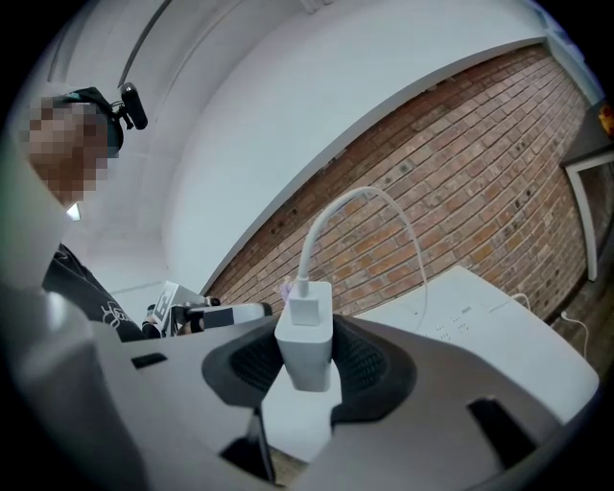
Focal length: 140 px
> how far away is the surface at (242, 251) from the camera in this shot
Give it in inches.
41.0 in
> Give the depth of the surface at (425, 198) relative to the camera. Give it in inches.
18.8 in
> So is the surface at (271, 229) further from the camera than 80 in, would you say? Yes or no?
no
> Camera distance of the surface at (206, 275)? Give it in inches.
43.2 in
> Which of these is closer to the viewer: the surface at (232, 279) or the surface at (362, 160)?
the surface at (362, 160)
